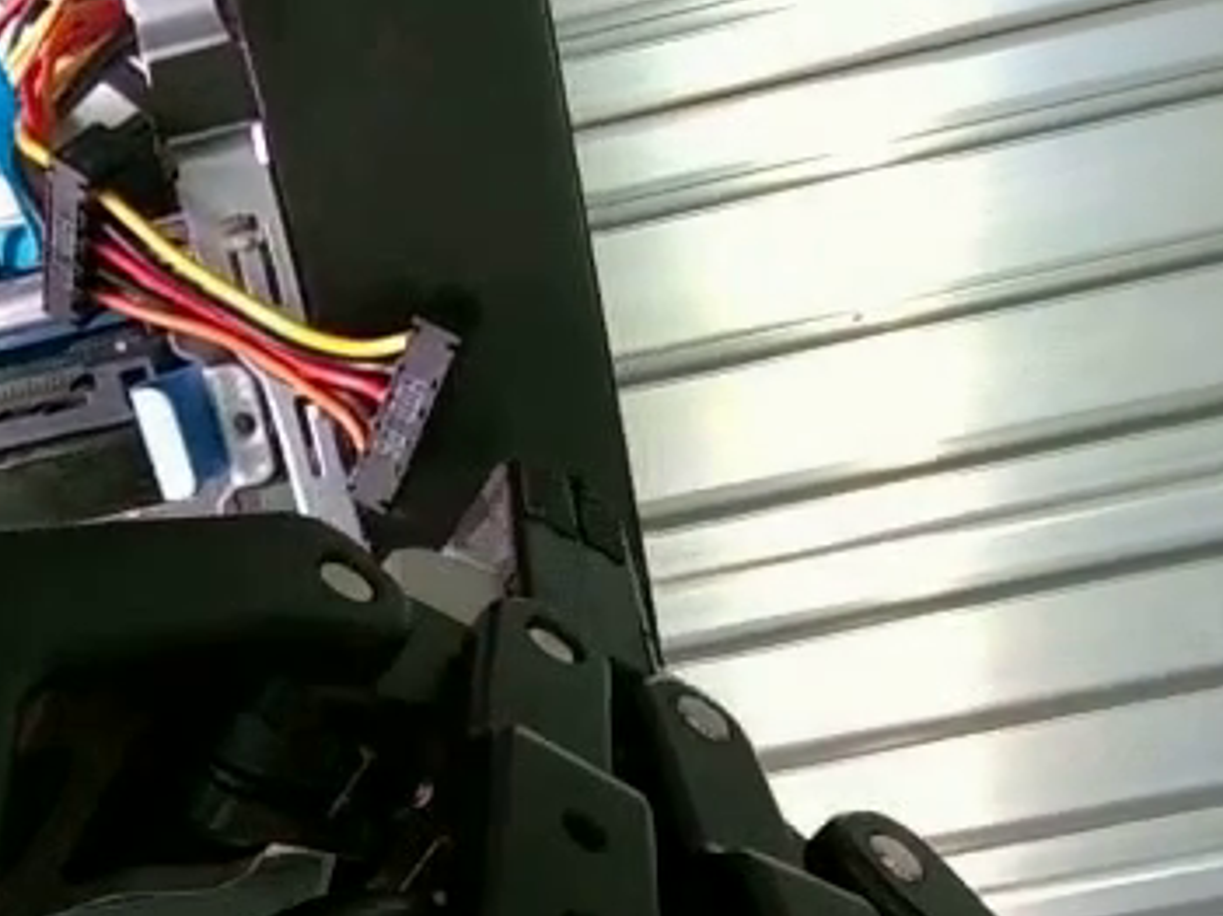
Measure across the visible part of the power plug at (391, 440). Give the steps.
Physical size ≈ 2.3 cm
Edges: (364, 504), (439, 331)
Size in pixels = sqrt((439 - 364)^2 + (504 - 331)^2) = 189 px
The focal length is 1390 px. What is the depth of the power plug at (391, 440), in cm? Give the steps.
Depth = focal length * physical size / size in pixels = 1390 * 2.3 / 189 = 16.9 cm
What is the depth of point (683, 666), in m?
0.39
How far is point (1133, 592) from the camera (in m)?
0.38
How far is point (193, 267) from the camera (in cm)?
16.4
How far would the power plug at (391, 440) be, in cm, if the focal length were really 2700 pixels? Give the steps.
Depth = focal length * physical size / size in pixels = 2700 * 2.3 / 189 = 32.9 cm
